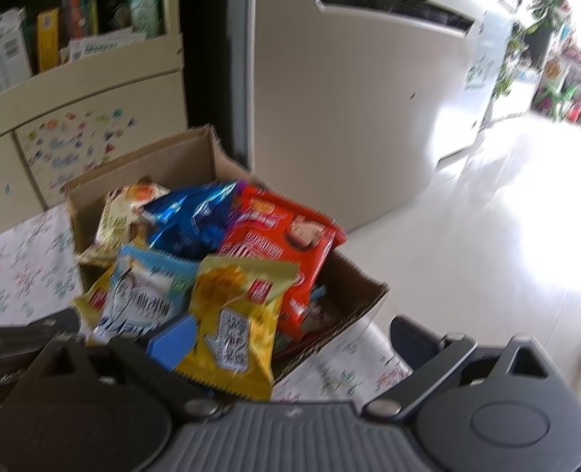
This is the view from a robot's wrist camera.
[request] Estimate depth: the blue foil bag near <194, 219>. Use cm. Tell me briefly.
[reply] 23.5 cm or so.
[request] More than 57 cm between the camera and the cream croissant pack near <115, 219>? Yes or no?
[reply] no
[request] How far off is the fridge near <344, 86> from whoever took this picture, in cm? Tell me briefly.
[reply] 44.3 cm.
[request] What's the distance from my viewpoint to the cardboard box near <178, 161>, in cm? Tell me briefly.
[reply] Maybe 35.3 cm.
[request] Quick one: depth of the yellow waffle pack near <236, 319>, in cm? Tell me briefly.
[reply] 16.7 cm.
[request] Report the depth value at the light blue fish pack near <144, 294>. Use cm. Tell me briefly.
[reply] About 18.8 cm.
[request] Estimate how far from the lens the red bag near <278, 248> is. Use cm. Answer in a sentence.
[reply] I'd say 21.4 cm.
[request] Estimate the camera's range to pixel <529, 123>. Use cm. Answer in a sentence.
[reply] The camera is 180.2 cm from pixel <529, 123>.
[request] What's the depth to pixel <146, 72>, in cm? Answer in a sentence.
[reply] Its depth is about 35.7 cm.
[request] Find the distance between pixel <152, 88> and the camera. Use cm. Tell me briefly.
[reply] Looks like 37.9 cm.
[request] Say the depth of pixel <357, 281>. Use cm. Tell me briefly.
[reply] Roughly 23.0 cm from the viewpoint.
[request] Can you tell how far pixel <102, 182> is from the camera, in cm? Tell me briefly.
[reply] 29.9 cm from the camera.
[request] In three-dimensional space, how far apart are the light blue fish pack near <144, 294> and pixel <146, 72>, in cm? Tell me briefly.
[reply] Best guess: 33.5 cm.
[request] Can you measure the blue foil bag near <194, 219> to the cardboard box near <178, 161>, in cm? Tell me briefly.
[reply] 15.4 cm or so.
